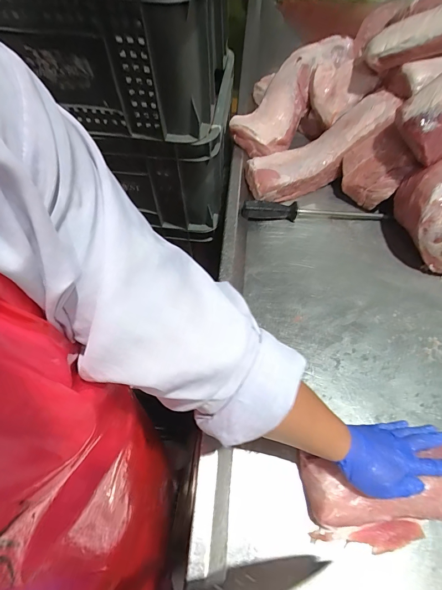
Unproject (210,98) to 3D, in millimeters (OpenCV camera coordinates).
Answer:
(-18, -351, 591)

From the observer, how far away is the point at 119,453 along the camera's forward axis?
1.042 feet

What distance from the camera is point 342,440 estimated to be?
1.274 ft

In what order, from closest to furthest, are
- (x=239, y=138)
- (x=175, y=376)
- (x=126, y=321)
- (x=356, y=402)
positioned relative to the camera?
1. (x=126, y=321)
2. (x=175, y=376)
3. (x=356, y=402)
4. (x=239, y=138)

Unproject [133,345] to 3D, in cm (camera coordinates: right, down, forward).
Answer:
(-6.3, 3.6, 23.7)

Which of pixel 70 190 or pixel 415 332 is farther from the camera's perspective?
pixel 415 332

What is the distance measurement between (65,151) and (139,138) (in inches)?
18.51

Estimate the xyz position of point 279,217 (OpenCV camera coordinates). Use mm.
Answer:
(130, -171, 733)

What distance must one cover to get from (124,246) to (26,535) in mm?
183

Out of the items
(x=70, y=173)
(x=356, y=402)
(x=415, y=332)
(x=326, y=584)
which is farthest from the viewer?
(x=415, y=332)

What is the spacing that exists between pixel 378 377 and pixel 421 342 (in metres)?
0.115

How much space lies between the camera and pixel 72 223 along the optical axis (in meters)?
0.208

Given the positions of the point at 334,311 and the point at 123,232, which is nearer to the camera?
the point at 123,232

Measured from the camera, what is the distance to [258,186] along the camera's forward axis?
2.379 feet

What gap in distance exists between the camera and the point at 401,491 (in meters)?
0.417

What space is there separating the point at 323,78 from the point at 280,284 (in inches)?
22.43

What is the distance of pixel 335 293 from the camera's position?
65.2 centimetres

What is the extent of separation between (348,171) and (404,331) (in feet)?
1.203

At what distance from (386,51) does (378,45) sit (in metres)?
0.023

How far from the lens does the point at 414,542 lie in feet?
1.470

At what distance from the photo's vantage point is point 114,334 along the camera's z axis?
23.2cm

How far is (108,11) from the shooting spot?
0.456 m

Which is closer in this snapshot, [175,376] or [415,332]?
[175,376]
